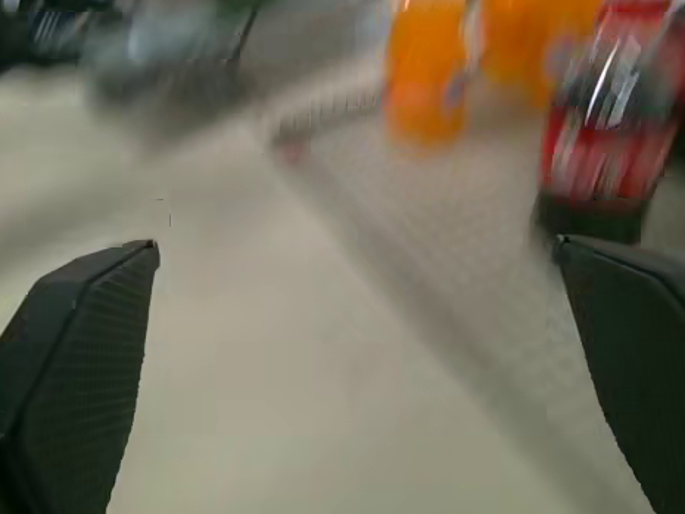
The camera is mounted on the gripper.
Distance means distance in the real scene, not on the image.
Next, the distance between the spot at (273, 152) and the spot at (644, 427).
0.443 m

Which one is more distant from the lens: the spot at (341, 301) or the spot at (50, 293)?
The spot at (341, 301)

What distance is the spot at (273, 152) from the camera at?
0.498 m

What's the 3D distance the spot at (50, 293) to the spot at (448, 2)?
0.385 m

